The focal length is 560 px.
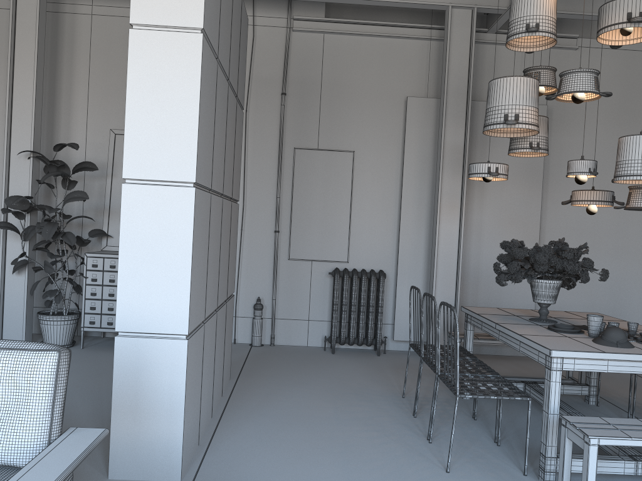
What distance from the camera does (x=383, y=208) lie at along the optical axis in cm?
664

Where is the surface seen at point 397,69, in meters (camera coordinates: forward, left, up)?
(6.61, -0.91, 2.04)

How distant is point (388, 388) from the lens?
16.5 ft

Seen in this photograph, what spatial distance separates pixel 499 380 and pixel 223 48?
286cm

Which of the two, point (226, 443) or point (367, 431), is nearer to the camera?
point (226, 443)

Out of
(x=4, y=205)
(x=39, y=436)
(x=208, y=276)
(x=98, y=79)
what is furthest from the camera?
(x=98, y=79)

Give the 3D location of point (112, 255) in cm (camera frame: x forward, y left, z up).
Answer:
(588, 220, -16)

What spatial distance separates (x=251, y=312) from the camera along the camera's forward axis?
6613 millimetres

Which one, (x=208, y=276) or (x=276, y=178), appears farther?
(x=276, y=178)

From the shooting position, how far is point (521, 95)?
161 inches

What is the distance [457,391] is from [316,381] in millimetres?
2079

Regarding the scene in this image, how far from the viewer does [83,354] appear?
5.66 metres

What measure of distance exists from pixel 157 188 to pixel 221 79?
1060mm

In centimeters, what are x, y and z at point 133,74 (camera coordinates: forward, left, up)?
(295, 99, 88)

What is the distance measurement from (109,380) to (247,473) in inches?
86.2

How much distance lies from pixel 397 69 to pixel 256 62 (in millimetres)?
1673

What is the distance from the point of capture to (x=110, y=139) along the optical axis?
21.2 ft

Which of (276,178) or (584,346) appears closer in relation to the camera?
(584,346)

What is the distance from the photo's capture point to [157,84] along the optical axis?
2.95m

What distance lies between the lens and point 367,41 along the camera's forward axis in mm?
6589

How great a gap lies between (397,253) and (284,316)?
154 cm

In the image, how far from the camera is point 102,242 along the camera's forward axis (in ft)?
20.9

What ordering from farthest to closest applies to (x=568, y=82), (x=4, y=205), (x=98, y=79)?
(x=98, y=79) → (x=4, y=205) → (x=568, y=82)
